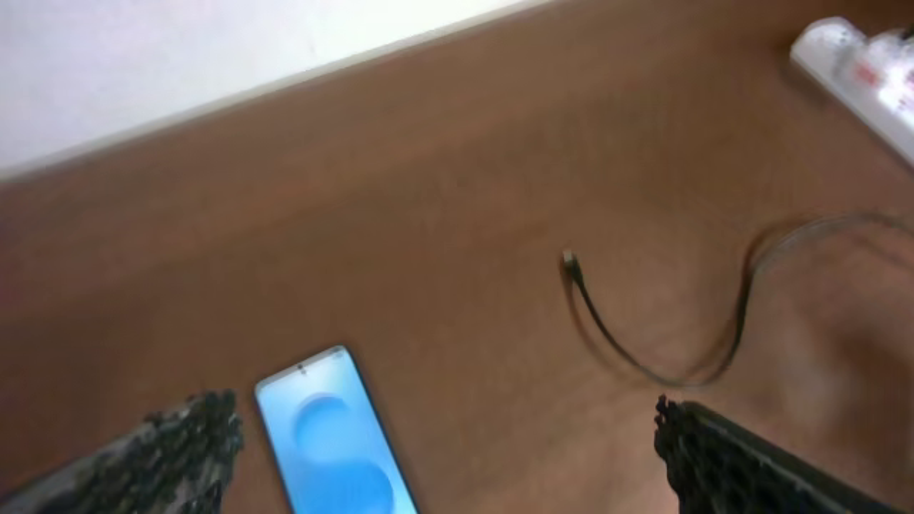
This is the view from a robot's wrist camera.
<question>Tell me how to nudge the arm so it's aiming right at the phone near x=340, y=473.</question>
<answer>0.081 m to the left, 0.202 m down</answer>
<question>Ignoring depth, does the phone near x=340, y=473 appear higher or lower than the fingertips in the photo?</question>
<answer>Lower</answer>
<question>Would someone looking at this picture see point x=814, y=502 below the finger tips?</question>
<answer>Yes</answer>
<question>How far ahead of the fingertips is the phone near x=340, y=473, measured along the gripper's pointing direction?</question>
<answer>About 0.150 m</answer>
